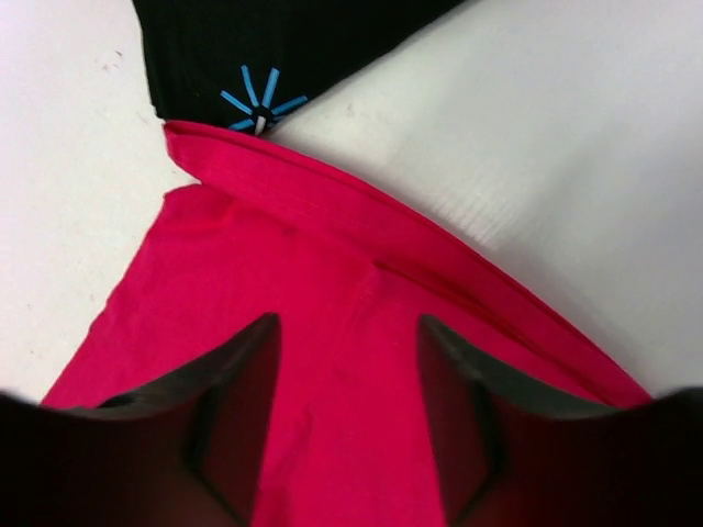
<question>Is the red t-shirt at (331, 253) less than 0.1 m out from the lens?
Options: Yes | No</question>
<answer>No</answer>
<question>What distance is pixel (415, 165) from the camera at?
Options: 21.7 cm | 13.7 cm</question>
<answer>21.7 cm</answer>
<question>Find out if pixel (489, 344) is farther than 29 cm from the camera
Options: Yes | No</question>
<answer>No</answer>
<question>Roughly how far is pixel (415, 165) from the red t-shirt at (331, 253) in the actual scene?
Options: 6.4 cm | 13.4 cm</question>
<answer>6.4 cm</answer>
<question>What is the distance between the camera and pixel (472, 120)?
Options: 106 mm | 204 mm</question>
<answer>204 mm</answer>
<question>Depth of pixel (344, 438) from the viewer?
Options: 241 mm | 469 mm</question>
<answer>241 mm</answer>
